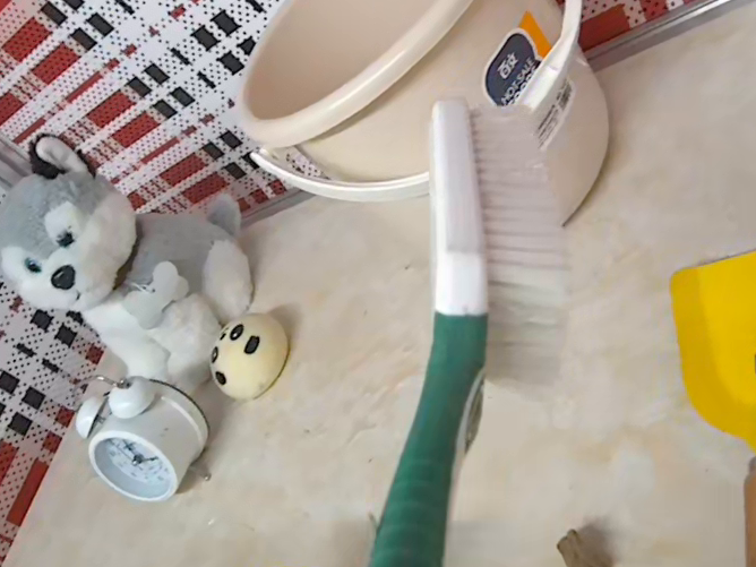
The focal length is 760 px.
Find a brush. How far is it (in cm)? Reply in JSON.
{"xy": [499, 226], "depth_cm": 17.2}
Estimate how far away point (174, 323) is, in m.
0.665
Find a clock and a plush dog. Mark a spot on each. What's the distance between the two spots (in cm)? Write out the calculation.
Clock: pixel (144, 430), depth: about 57.2 cm
Plush dog: pixel (152, 274), depth: about 65.3 cm
Offset in the image plane: about 10.9 cm
Depth offset = 65.3 - 57.2 = 8.1 cm
Straight-line distance = sqrt(offset in the image plane^2 + depth offset^2) = sqrt(10.9^2 + 8.1^2) = 13.6 cm
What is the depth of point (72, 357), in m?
0.923
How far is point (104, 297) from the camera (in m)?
0.645
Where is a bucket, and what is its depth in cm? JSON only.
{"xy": [461, 43], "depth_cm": 39.9}
